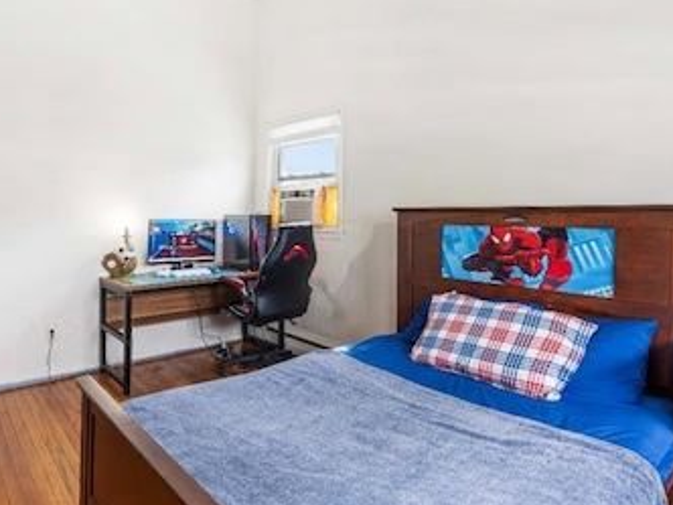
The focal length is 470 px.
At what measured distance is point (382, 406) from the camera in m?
1.79

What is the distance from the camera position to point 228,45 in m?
3.98

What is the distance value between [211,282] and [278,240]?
2.13 ft

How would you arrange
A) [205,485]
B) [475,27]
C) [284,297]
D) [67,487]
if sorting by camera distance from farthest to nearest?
1. [284,297]
2. [475,27]
3. [67,487]
4. [205,485]

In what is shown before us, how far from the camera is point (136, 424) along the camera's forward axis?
141 centimetres

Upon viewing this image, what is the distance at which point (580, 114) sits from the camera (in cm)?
246

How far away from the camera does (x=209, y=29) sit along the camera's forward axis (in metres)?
3.84

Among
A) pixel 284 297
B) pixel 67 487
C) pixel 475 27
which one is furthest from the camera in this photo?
pixel 284 297

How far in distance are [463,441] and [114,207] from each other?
288 centimetres

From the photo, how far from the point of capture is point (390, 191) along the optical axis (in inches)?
127

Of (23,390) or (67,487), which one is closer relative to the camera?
(67,487)

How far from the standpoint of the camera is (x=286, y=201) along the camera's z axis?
393 centimetres

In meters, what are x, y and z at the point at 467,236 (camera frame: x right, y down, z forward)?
(0.64, -0.10, 2.62)

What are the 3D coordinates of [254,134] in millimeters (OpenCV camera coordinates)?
(-799, -1101, 4250)

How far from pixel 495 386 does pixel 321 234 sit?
196 centimetres

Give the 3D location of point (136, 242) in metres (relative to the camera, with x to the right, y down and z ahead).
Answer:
(-1.59, -0.09, 3.50)

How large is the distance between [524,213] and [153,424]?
6.29 ft

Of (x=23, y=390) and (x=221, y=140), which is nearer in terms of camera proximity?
(x=23, y=390)

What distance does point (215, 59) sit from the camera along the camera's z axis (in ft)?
12.8

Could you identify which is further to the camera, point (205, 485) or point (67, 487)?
point (67, 487)

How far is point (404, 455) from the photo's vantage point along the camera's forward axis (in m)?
1.46

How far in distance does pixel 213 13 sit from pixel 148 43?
72 cm

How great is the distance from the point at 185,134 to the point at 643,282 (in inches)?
124
